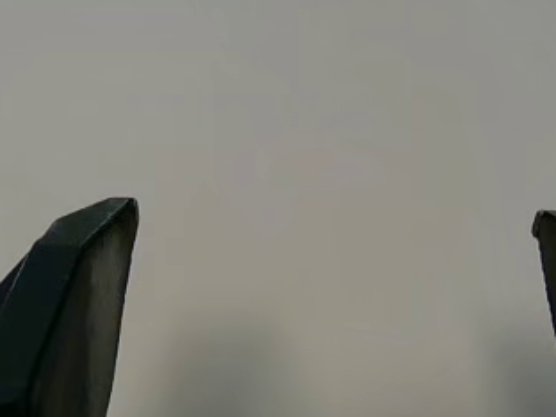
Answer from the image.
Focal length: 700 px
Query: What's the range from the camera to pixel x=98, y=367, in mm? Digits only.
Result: 100
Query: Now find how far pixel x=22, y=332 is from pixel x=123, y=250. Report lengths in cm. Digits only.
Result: 3.6
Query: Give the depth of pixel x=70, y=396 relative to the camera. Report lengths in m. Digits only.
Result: 0.086
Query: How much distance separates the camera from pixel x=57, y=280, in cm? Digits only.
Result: 8.8
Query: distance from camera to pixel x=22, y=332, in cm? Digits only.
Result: 8.0
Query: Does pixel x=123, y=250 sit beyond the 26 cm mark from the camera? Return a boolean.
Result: False
